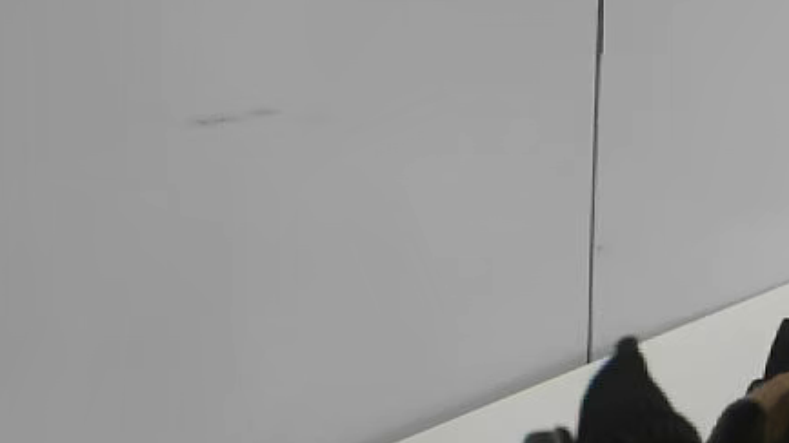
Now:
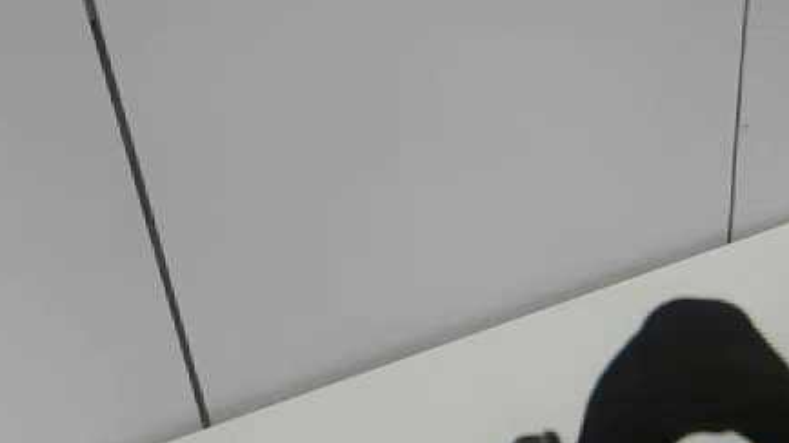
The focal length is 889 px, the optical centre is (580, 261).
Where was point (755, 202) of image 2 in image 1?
[611, 321]
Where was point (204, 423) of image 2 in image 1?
out of view
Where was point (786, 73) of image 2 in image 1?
[635, 198]
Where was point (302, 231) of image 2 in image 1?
[134, 371]
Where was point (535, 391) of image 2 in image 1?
out of view
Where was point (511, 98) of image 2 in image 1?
[363, 228]
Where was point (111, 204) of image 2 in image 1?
out of view
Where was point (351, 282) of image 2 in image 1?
[189, 423]
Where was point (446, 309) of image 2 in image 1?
out of view
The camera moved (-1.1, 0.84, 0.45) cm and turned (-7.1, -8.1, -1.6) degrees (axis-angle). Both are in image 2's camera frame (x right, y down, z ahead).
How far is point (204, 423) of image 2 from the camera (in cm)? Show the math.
Match in image 1: out of view, so can't triangulate
Estimated depth ≈ 51.1 cm
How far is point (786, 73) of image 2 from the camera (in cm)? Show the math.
Match in image 1: (635, 198)
Lens distortion: small
Corrected for the turn = (635, 198) rotated by (7.1, 8.1, 1.6) degrees = (769, 87)
Parallax in x = 769 − 786 = -17 px
Pixels from centre = 769 − 580 = 189 px
Depth = (focal length × move right − pixels from centre × move ahead) / parallax = (889 × (-1.1) − 189 × 0.45) / (-17) = (-977.9 − 85.05) / (-17) = -1062.95 / (-17) = 62.5 cm
